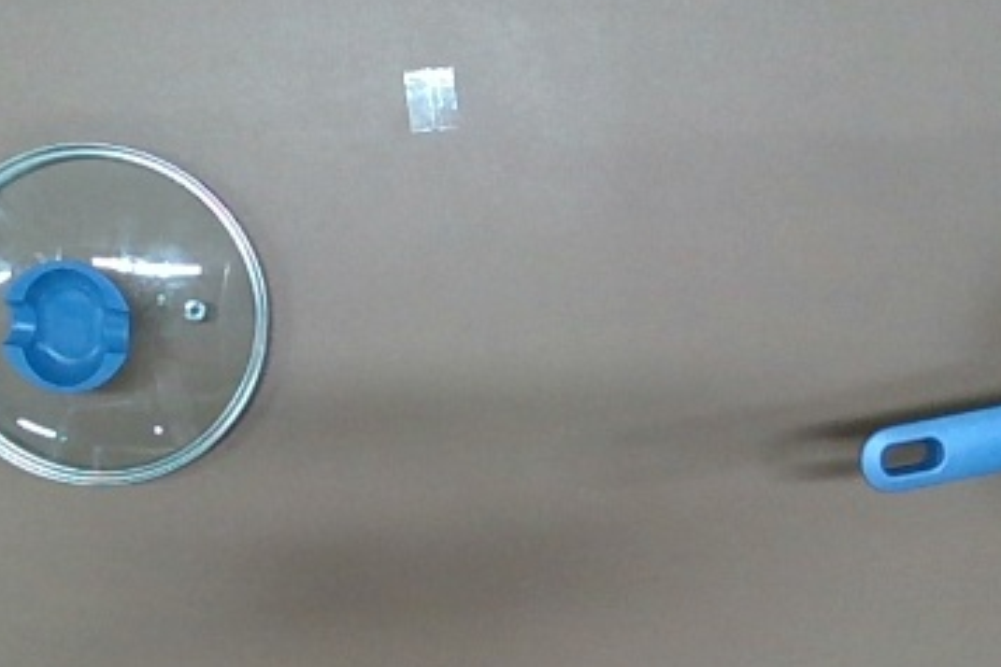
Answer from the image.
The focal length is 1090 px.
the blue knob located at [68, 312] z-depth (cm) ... 50.1
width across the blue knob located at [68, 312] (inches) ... 2.1
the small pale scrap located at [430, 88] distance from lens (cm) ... 54.1
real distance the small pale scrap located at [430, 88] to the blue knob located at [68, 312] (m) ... 0.204
